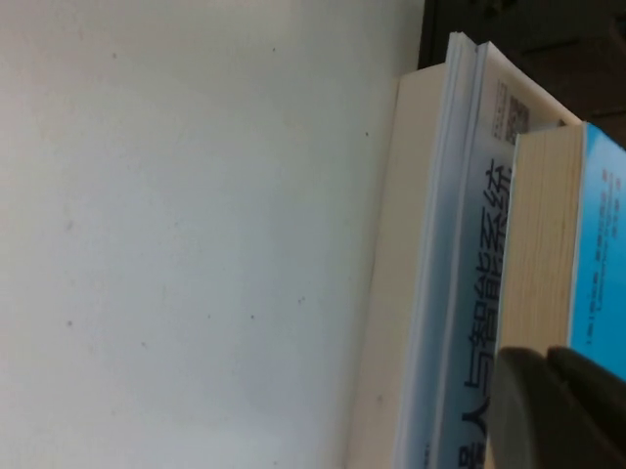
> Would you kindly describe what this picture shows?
A few books, one with a blue cover and another with large dark Chinese characters, lie beside a pale speckled surface, with a dark gripper part at the lower right.
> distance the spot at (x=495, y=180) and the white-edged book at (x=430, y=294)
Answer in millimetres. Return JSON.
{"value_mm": 63}
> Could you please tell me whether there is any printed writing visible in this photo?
Yes, there is.
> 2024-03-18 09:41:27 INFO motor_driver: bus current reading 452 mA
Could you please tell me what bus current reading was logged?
The logged bus current reading was 452 mA.
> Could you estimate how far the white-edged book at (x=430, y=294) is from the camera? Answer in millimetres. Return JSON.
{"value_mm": 233}
